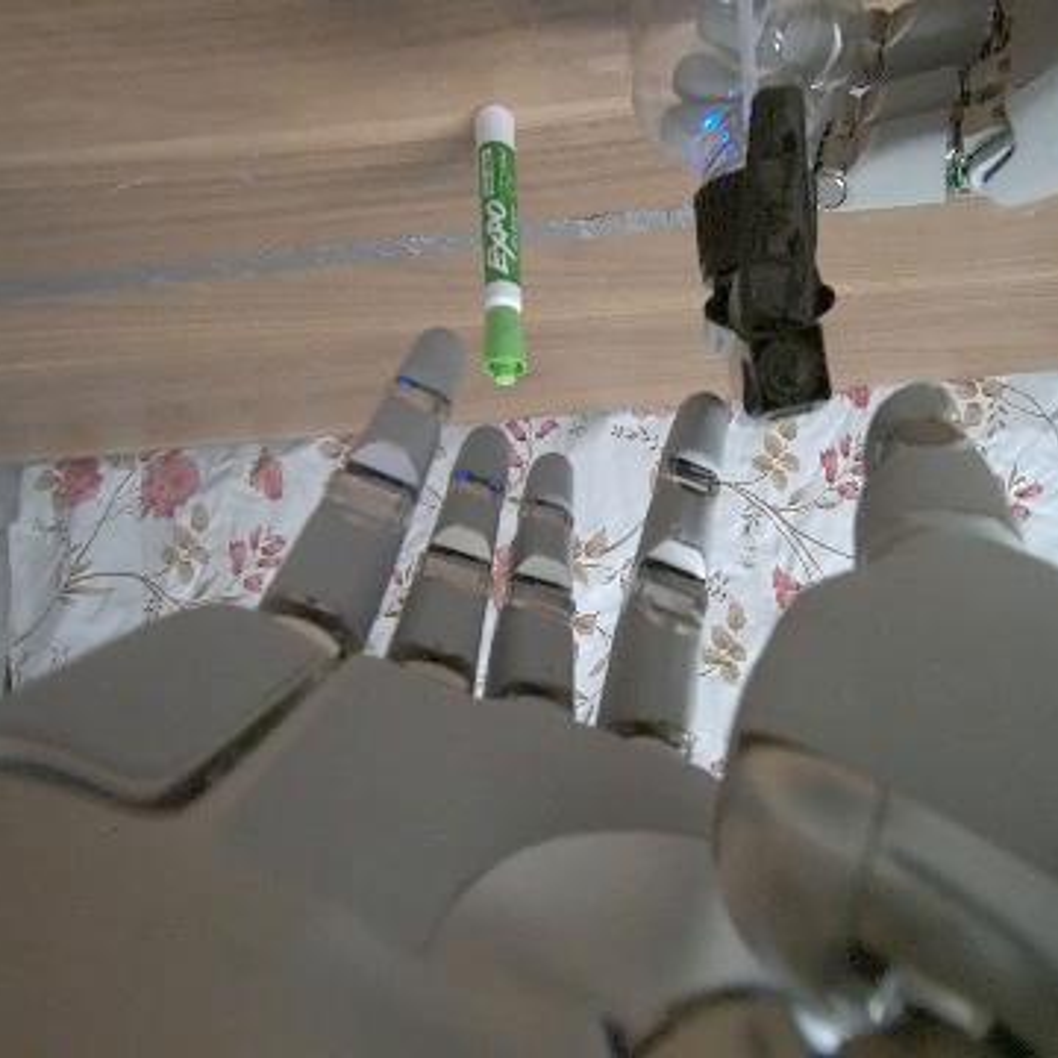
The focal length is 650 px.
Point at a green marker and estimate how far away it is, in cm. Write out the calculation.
Position in the image: (501, 201)
Endpoints: (494, 106), (505, 385)
Span in the image = √((505 - 494)² + (385 - 106)²) = 279 px
Physical span ≈ 12.2 cm
Depth = focal length · physical span / span in the image = 650 · 12.2 / 279 = 28.4 cm
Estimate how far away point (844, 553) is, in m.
0.622
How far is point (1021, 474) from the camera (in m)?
0.624
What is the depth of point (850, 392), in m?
0.637
